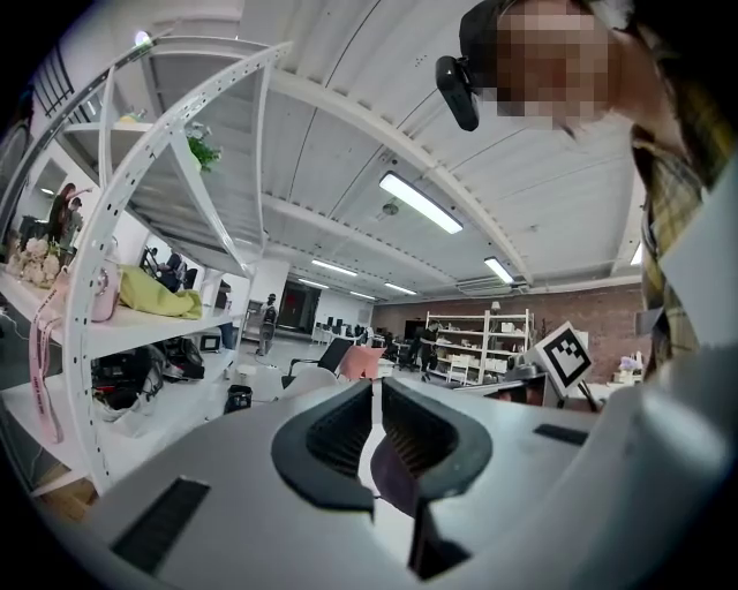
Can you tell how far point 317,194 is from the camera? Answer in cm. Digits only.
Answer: 235.7
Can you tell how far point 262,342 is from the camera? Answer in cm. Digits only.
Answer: 358.5
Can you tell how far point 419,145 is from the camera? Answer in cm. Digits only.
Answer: 138.3
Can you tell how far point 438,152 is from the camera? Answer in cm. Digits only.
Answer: 142.1
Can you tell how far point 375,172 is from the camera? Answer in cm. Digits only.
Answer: 184.3
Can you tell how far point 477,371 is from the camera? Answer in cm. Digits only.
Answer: 371.1
